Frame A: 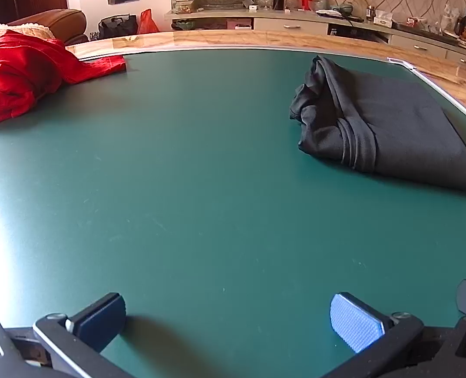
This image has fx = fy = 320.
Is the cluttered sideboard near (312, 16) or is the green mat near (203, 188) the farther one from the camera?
The cluttered sideboard lies farther out.
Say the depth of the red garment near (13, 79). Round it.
Estimated at 13 inches.
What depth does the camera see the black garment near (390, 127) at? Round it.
The black garment near (390, 127) sits about 11 inches away.
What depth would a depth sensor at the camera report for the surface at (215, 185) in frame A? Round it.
9 inches.
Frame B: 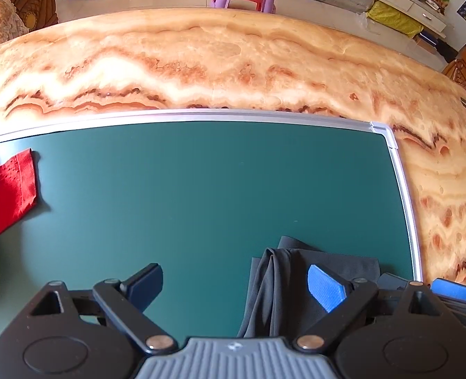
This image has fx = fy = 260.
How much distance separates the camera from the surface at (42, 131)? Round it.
The depth is 11 inches.
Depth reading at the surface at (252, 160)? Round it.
Approximately 12 inches.
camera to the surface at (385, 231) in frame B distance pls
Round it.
12 inches or so.
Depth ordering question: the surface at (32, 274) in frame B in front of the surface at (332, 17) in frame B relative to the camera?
yes
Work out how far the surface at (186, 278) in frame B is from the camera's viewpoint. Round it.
Approximately 10 inches.
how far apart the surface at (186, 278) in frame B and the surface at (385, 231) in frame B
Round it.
Close to 11 inches.
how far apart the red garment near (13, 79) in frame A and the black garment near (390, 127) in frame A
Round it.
Straight line: 17 inches.
